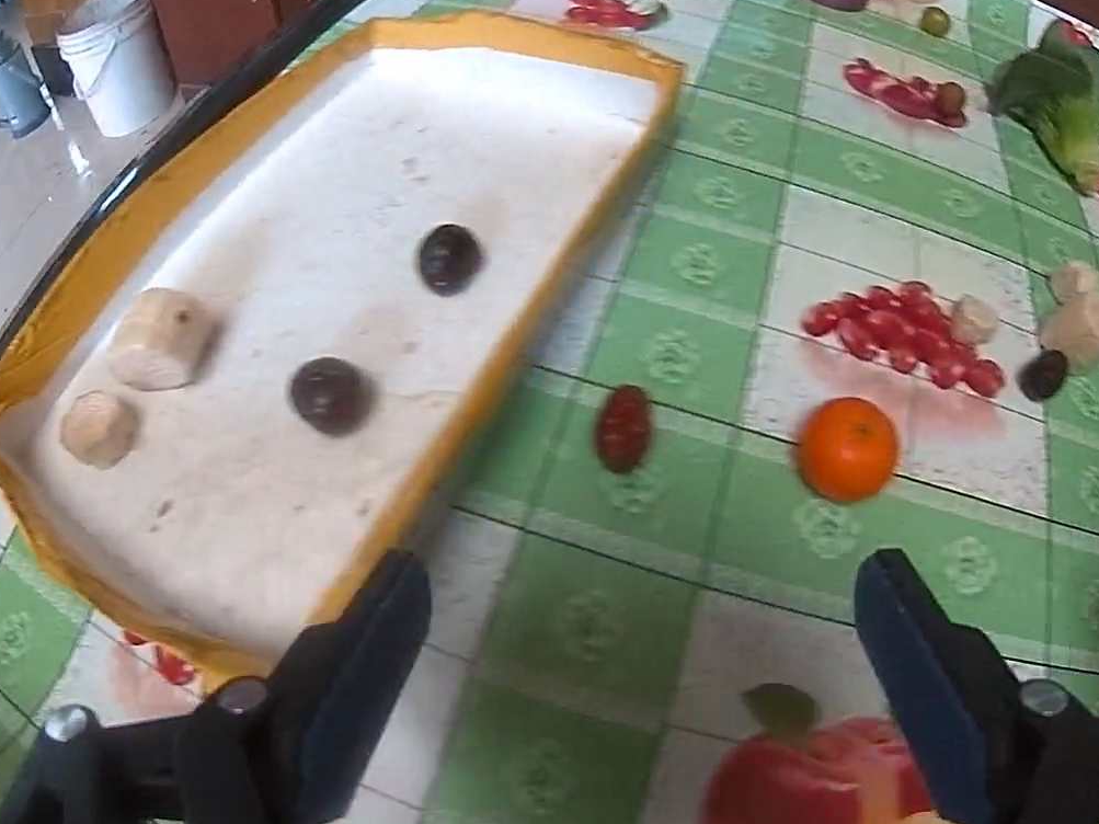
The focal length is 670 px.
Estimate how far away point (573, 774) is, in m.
0.167
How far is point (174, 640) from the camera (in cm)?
13.1
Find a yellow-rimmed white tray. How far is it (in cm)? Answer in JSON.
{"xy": [239, 526], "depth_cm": 18.9}
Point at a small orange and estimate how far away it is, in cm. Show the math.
Position in the image: (847, 447)
Edge pixels: (848, 397), (848, 502)
Apparent size = 502 − 397 = 105 px
Real size ≈ 3.5 cm
Depth = focal length × real size ÷ apparent size = 670 × 3.5 ÷ 105 = 22.3 cm
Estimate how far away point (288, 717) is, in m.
0.068
